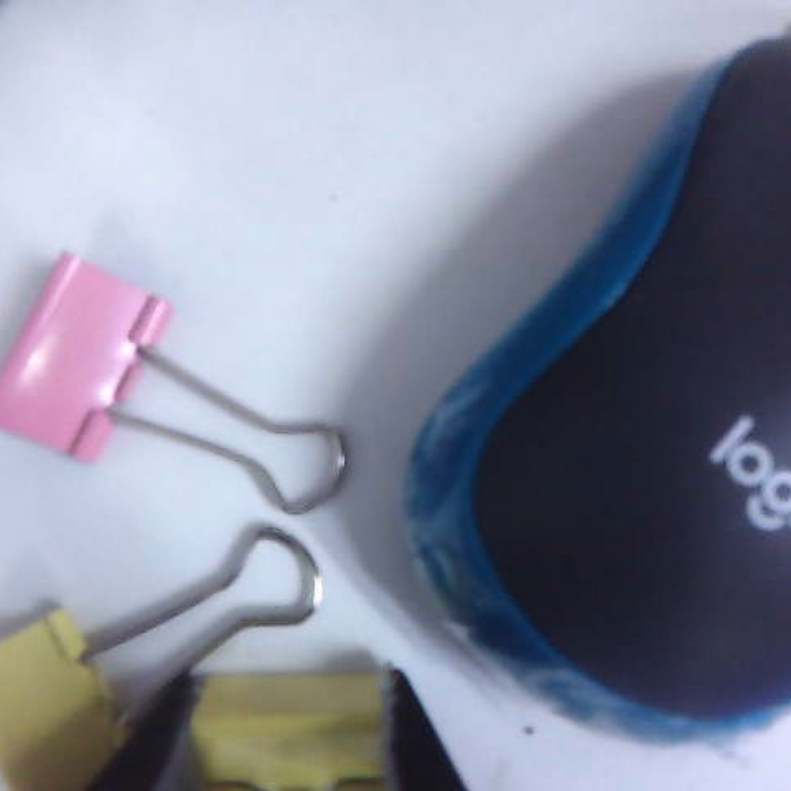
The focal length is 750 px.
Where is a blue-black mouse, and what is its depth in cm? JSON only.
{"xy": [645, 493], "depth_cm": 7.5}
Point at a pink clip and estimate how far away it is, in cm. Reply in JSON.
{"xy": [70, 366], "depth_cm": 10.3}
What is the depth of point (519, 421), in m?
0.082
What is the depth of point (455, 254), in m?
0.111
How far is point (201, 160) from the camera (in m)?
0.112
